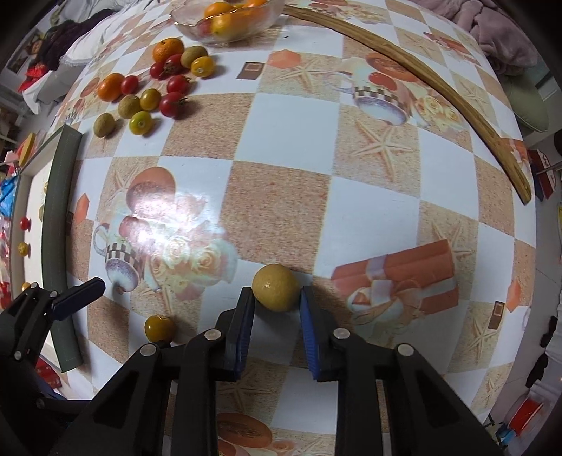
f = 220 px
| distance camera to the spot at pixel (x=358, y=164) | 13 centimetres |
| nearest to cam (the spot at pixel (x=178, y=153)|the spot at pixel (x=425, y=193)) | The spot at pixel (x=425, y=193) |
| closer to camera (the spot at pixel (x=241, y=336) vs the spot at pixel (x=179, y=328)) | The spot at pixel (x=241, y=336) |
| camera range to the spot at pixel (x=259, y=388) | 13 centimetres |
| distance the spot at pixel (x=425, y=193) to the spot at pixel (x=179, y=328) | 20 centimetres |
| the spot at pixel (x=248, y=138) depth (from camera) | 14 centimetres |
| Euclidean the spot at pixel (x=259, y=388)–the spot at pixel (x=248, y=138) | 18 centimetres |
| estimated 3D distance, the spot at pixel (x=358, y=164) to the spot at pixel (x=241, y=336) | 12 centimetres |
